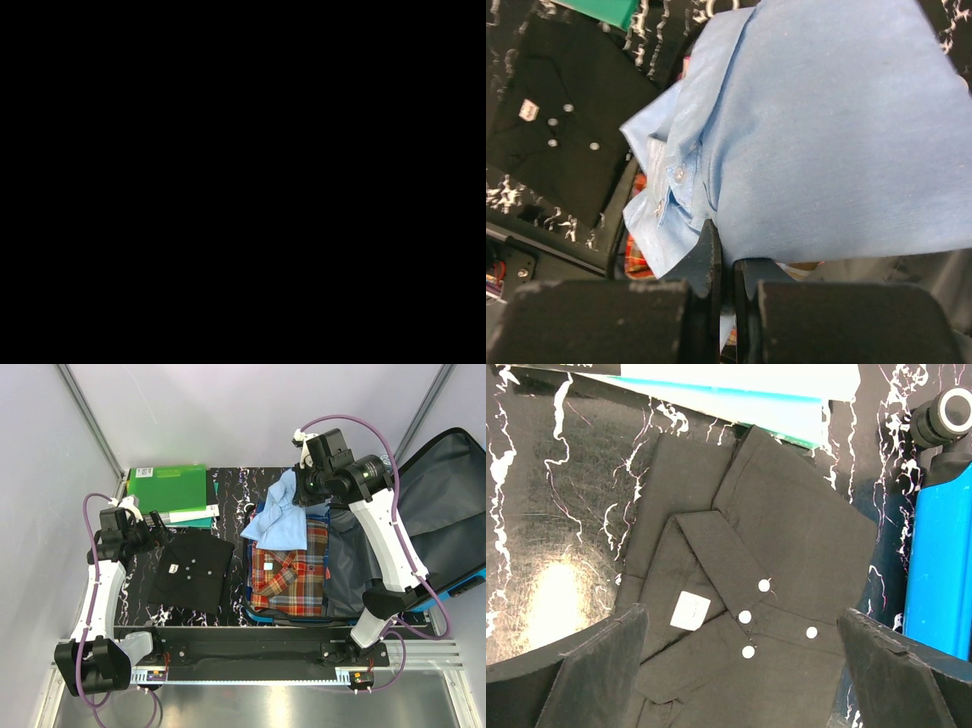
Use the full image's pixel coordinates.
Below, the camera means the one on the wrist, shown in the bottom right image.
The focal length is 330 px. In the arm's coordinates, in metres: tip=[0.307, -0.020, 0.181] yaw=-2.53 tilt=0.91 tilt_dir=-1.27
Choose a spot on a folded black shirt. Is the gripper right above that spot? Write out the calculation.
Folded black shirt: pixel (755, 610)
Going straight down, the gripper lands at: (681, 589)
Gap right in the image ≈ 0.069 m
Gap up in the image ≈ -0.019 m
Image right, in the arm's axes = (cos(yaw), sin(yaw)) = (cos(-2.53), sin(-2.53)) = (-0.819, -0.574)
Image up, in the arm's axes = (-sin(yaw), cos(yaw)) = (0.574, -0.819)
Move = gap right × image right + gap up × image up = 0.069 × (-0.819, -0.574) + (-0.019) × (0.574, -0.819) = (-0.067, -0.024) m
New position = tip + move = (0.307, -0.020) + (-0.067, -0.024) = (0.240, -0.044) m
Length of the move = √((-0.067)² + (-0.024)²) = 0.071 m
Lined up (within 0.02 m)? 0.071 ≥ 0.02, so no
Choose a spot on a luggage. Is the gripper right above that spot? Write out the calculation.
Luggage: pixel (940, 576)
Going straight down, the gripper lands at: (681, 589)
Gap right in the image ≈ 0.265 m
Gap up in the image ≈ 0.014 m
Image right, in the arm's axes = (cos(yaw), sin(yaw)) = (cos(-2.53), sin(-2.53)) = (-0.819, -0.574)
Image up, in the arm's axes = (-sin(yaw), cos(yaw)) = (0.574, -0.819)
Move = gap right × image right + gap up × image up = 0.265 × (-0.819, -0.574) + 0.014 × (0.574, -0.819) = (-0.209, -0.164) m
New position = tip + move = (0.307, -0.020) + (-0.209, -0.164) = (0.098, -0.184) m
Length of the move = √((-0.209)² + (-0.164)²) = 0.266 m
Lined up (within 0.02 m)? 0.266 ≥ 0.02, so no
